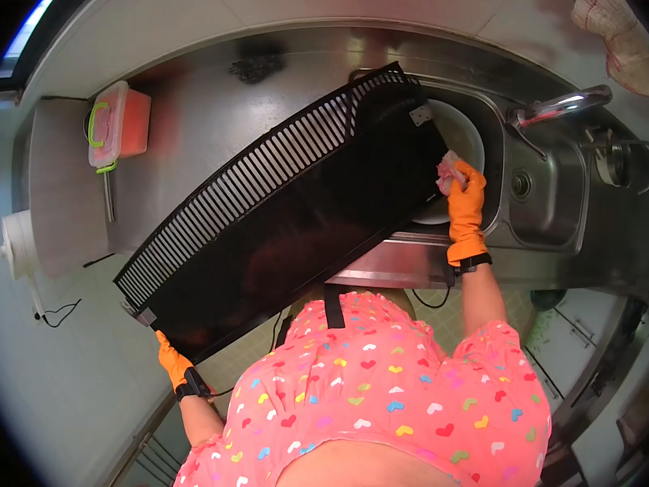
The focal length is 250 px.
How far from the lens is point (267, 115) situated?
0.48 m

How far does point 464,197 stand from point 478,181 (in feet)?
0.14

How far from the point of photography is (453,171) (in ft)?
1.42

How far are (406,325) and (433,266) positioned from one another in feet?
1.03

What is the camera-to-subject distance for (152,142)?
0.53 m

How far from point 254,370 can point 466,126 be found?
0.66 m

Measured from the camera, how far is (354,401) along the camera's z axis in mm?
199

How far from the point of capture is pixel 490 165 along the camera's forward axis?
491 mm

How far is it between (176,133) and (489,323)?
781mm

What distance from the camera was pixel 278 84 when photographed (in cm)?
46.1

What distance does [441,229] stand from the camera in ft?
1.70

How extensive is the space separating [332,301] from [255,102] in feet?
1.53

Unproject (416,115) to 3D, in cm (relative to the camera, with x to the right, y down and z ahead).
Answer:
(19.0, -26.9, 44.5)

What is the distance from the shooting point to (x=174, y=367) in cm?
45.3

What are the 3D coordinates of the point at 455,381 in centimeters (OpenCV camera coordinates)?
(12.6, 13.6, 19.2)

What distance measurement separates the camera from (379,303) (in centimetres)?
51.7

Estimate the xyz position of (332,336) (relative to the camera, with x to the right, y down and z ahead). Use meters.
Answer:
(0.011, 0.131, 0.334)

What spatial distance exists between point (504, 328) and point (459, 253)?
6.65 inches
